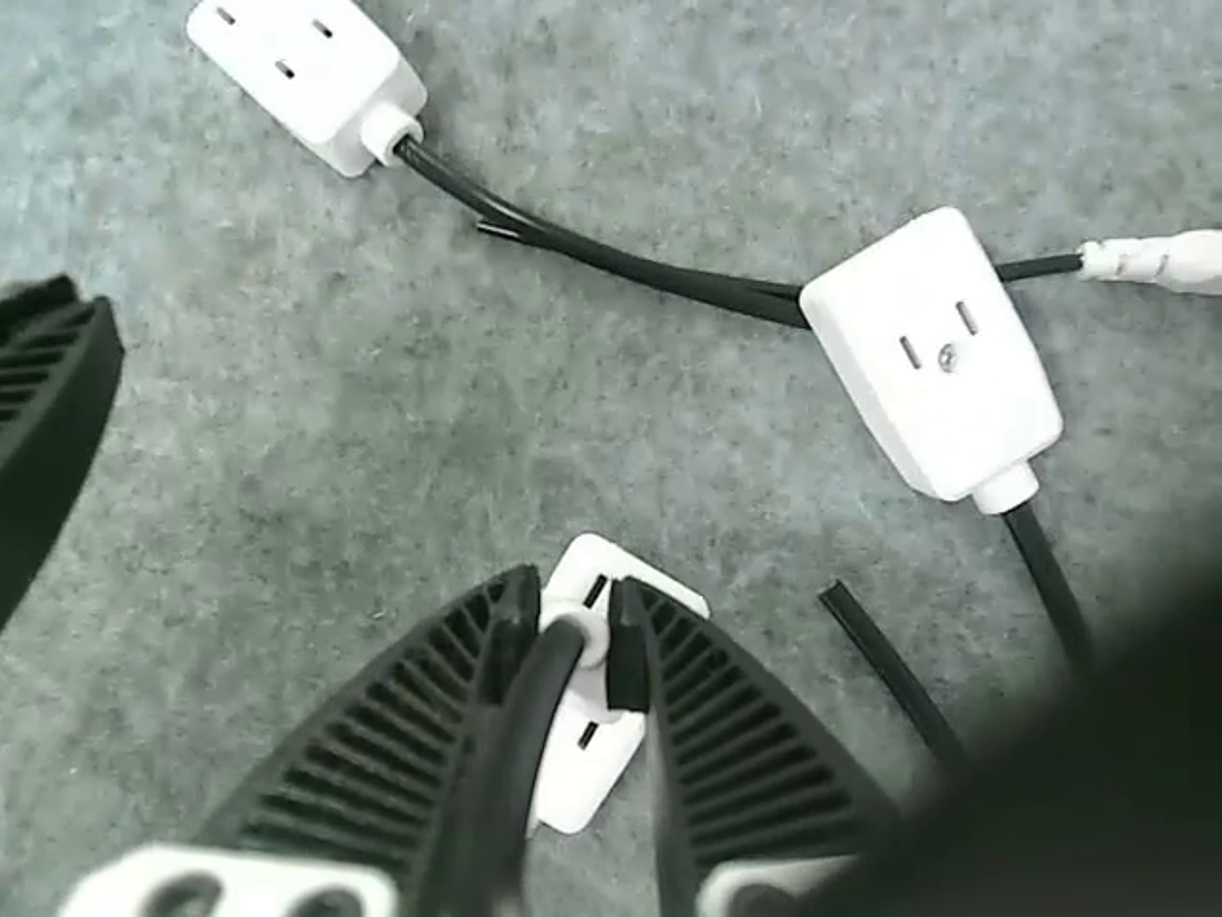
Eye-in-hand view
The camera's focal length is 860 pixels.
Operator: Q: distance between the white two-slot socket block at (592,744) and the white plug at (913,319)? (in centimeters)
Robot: About 9.7 cm.
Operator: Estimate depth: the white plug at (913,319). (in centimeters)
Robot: About 15.8 cm.
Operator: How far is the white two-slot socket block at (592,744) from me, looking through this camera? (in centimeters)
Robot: About 15.6 cm.
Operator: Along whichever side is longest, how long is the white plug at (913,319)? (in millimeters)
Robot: About 57 mm.
